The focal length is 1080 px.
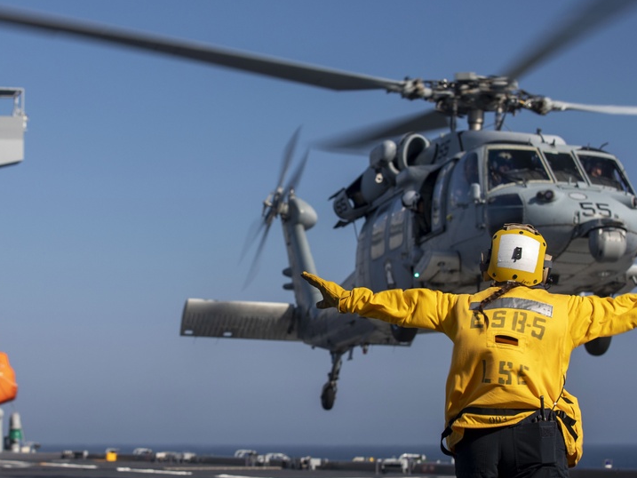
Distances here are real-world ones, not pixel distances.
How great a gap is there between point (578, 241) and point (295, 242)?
38.0 ft

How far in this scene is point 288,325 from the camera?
80.1 feet

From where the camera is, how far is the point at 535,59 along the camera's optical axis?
16.7 meters

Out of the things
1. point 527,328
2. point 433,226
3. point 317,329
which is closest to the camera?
point 527,328

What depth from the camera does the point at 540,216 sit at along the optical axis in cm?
1532

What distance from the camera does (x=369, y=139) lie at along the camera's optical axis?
812 inches

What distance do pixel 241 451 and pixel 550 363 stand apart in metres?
34.4

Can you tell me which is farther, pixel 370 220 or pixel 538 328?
pixel 370 220

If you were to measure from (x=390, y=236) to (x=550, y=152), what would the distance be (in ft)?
10.5

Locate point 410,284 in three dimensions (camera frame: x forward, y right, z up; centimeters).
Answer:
(1772, 152, -75)

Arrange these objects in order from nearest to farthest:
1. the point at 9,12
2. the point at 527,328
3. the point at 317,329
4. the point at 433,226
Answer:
the point at 527,328 → the point at 9,12 → the point at 433,226 → the point at 317,329

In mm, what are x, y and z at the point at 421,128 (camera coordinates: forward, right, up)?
(20446, 1946, 2088)

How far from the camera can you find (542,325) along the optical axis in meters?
5.02

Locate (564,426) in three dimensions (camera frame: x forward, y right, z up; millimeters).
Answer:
(5025, 1153, -880)

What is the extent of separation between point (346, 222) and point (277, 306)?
4.46 meters

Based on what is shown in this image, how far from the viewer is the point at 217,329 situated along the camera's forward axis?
78.6 feet

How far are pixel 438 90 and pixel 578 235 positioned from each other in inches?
167

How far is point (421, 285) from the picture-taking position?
16969 millimetres

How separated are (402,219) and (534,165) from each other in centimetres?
259

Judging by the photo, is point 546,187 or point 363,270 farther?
point 363,270

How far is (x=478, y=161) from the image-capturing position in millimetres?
16375

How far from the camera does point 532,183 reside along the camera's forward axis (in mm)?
16088

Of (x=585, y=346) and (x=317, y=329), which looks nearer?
(x=585, y=346)
